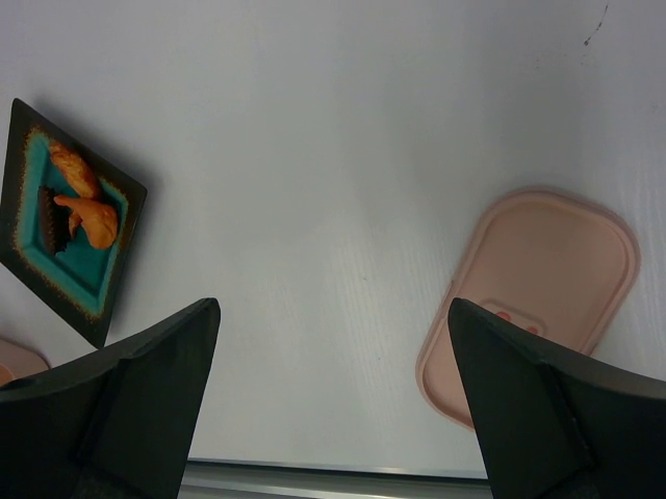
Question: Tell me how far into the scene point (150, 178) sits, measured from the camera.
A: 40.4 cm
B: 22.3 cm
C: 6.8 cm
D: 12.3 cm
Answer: A

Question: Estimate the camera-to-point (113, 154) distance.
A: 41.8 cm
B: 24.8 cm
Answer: A

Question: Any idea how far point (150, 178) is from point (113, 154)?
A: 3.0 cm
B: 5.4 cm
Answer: B

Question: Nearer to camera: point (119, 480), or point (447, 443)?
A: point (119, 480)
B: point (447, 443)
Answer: A

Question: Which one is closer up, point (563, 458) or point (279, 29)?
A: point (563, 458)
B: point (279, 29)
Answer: A

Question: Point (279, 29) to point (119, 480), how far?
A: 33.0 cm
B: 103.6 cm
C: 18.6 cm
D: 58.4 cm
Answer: A

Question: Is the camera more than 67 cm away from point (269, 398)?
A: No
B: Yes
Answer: A

